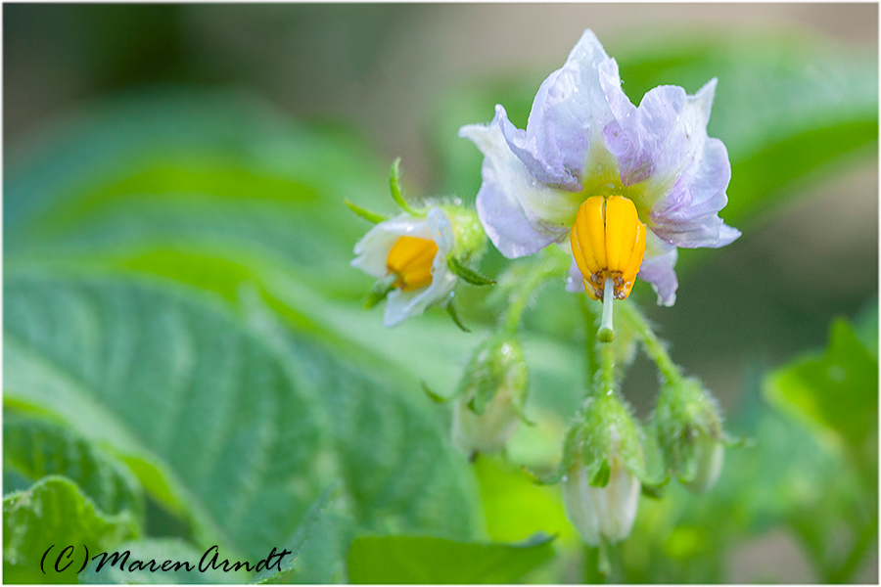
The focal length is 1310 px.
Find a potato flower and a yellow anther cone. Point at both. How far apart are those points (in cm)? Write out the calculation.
Potato flower: pixel (606, 177), depth ≈ 9.9 cm
Yellow anther cone: pixel (608, 245), depth ≈ 9.5 cm
Difference across the image ≈ 0.5 cm
Depth difference = 9.9 − 9.5 = 0.4 cm
Straight-line distance = √(difference across the image² + depth difference²) = √(0.5² + 0.4²) = 0.6 cm
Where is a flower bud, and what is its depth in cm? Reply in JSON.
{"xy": [604, 473], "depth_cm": 10.4}
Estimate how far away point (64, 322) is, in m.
0.15
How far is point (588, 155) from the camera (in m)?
0.10
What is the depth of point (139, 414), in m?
0.14
